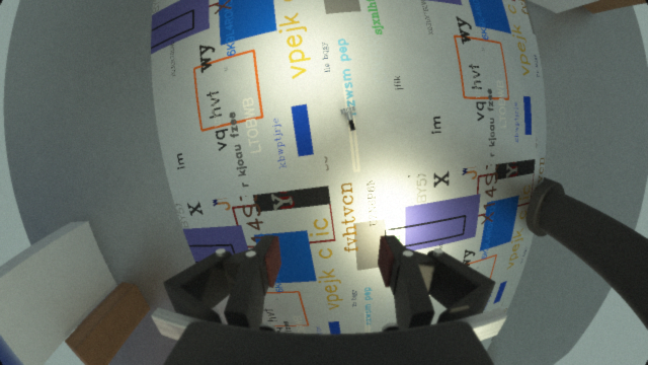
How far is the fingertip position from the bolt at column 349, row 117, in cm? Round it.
Roughly 14 cm.

